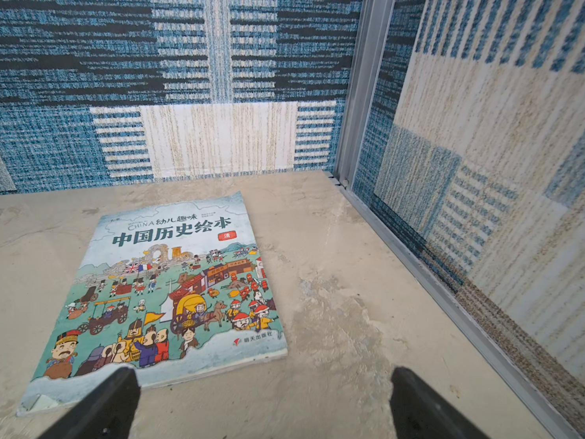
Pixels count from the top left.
Please estimate the fingertips' distance from the picture book at x=168, y=294. Use centimeters. Answer in a sentence. -> It's 18.9 cm.
